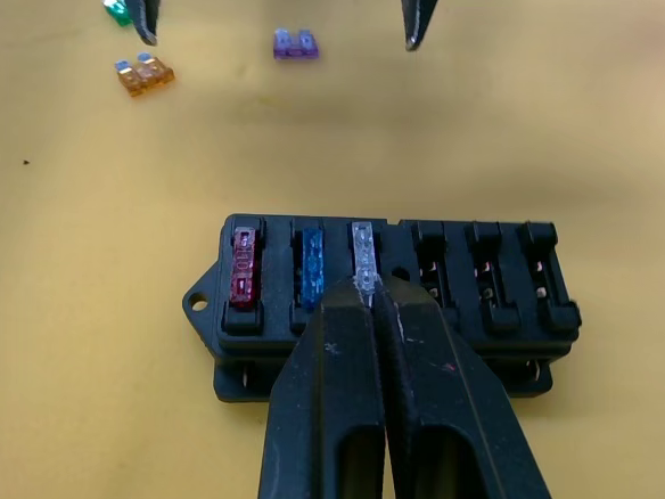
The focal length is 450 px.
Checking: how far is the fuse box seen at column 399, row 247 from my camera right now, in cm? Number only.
11.4
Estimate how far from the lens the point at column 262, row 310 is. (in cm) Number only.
10.3
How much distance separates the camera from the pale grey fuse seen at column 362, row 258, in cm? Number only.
10.8
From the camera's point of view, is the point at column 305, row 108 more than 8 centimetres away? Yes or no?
yes
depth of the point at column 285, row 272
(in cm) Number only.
10.9
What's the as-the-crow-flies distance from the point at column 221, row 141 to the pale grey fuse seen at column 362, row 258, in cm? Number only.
7.8
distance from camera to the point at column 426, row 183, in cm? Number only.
15.9
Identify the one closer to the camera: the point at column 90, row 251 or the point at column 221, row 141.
point at column 90, row 251
